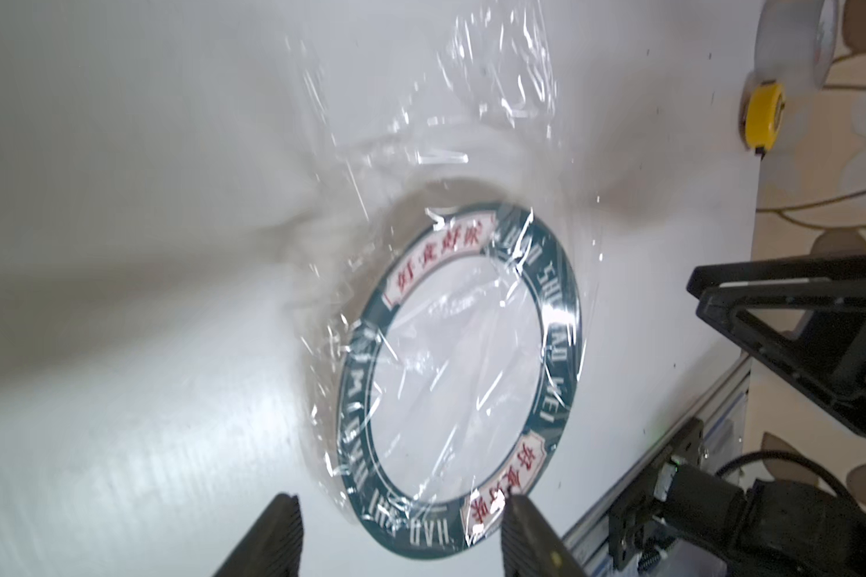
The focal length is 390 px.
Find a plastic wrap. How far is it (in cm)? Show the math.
Location: (445, 328)
Edges: (441, 46), (459, 550)
Size in pixels = sqrt((459 - 441)^2 + (550 - 46)^2) = 504 px
True size: about 26.3 cm
Distance = focal length * true size / size in pixels = 390 * 26.3 / 504 = 20.4 cm
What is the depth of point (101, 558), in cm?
13.5
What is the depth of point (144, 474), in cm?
13.8
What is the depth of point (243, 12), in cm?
13.4
